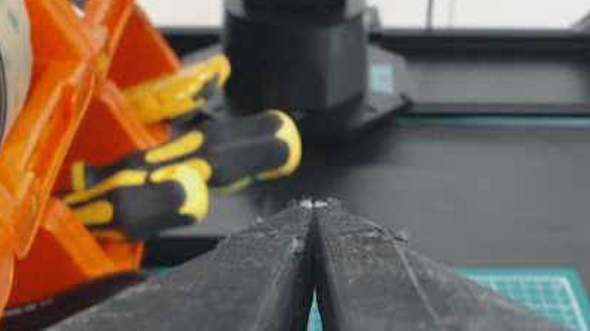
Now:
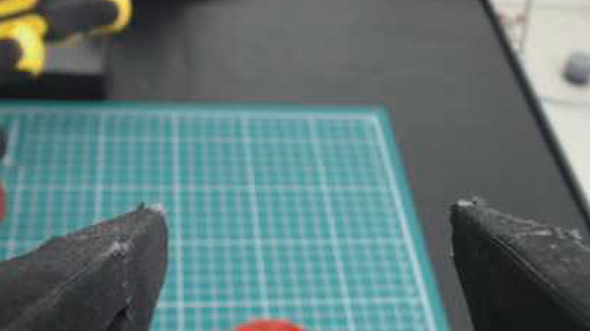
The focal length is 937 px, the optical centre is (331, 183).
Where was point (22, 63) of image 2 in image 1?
[185, 208]
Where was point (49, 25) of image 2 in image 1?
[214, 170]
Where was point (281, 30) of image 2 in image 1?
[453, 189]
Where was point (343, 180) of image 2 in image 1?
out of view
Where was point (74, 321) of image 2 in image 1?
on the gripper
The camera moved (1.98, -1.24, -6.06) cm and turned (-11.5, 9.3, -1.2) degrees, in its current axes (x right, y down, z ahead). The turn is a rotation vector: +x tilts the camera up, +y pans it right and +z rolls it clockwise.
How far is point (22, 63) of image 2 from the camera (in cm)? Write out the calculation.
Match in image 1: (185, 208)
Lens distortion: small
Corrected for the turn = (185, 208) rotated by (11.5, -9.3, 1.2) degrees = (21, 10)
Shift in y = 10 - 63 = -53 px
Pixels from centre = 10 - 183 = -173 px
Depth = (focal length * move down - pixels from centre * move ahead) / shift = (937 * (-1.24) - (-173) * (-6.06)) / (-53) = (-1161.88 - 1048.38) / (-53) = -2210.26 / (-53) = 41.7 cm
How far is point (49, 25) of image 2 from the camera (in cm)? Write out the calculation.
Match in image 1: (214, 170)
Lens distortion: small
Corrected for the turn = (214, 170) rotated by (11.5, -9.3, 1.2) degrees = (52, -30)
Shift in y = -30 - 25 = -55 px
Pixels from centre = -30 - 183 = -213 px
Depth = (focal length * move down - pixels from centre * move ahead) / shift = (937 * (-1.24) - (-213) * (-6.06)) / (-55) = (-1161.88 - 1290.78) / (-55) = -2452.66 / (-55) = 44.6 cm
